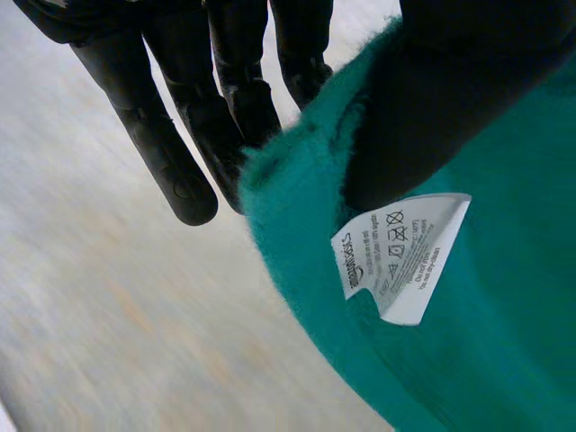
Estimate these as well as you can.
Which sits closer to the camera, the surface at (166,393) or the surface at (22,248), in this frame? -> The surface at (166,393).
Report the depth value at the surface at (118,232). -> 616 millimetres.
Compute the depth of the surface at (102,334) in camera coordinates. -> 557 millimetres.
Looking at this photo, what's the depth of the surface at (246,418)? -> 498 millimetres.
